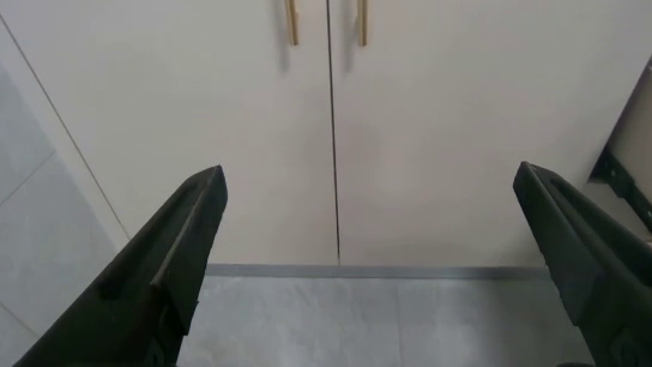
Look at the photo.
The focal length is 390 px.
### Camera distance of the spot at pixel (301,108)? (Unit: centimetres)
55.0 cm

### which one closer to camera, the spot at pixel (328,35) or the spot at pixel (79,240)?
the spot at pixel (328,35)

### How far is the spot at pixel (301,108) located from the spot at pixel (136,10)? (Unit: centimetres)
23.0 cm

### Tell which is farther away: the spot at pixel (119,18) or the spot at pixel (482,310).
the spot at pixel (482,310)

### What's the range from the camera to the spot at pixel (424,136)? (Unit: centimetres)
56.5 cm

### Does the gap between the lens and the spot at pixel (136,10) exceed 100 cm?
nope

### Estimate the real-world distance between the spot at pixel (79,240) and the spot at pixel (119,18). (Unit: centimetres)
37.5 cm

